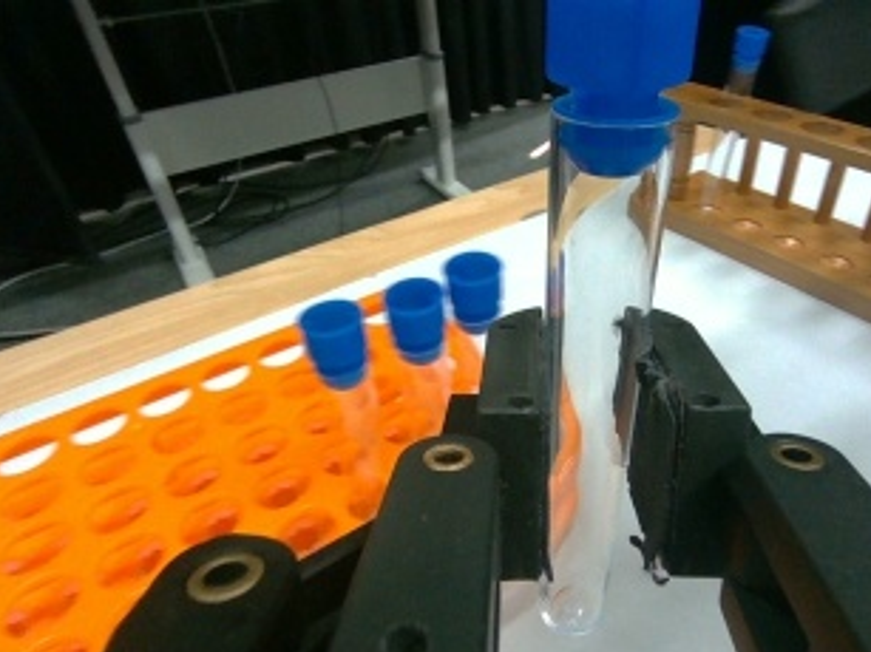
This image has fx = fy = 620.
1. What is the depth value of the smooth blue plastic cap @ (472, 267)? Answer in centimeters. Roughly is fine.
17 cm or so.
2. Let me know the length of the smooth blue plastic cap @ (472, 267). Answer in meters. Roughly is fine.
I make the smooth blue plastic cap @ (472, 267) about 0.02 m.
